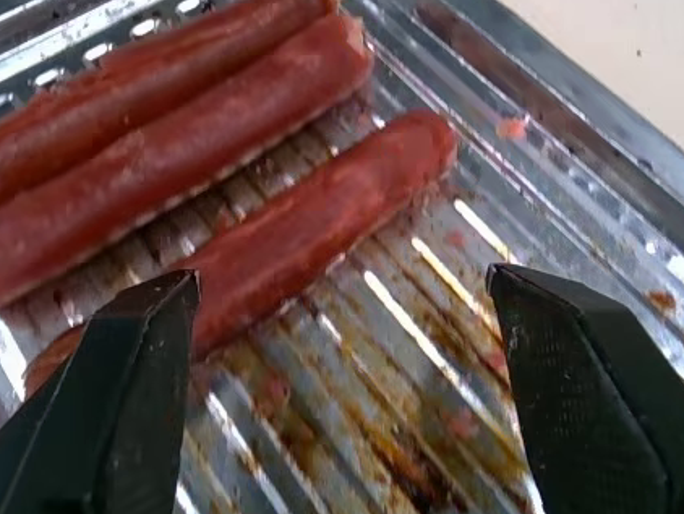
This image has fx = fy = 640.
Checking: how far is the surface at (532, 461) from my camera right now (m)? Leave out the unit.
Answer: 0.103
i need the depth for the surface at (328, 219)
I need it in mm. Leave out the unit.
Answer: 118
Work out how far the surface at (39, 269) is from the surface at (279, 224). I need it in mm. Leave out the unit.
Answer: 45
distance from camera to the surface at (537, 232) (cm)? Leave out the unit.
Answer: 12.8
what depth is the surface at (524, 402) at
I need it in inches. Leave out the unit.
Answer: 4.2
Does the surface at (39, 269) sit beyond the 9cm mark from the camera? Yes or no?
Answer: Yes.
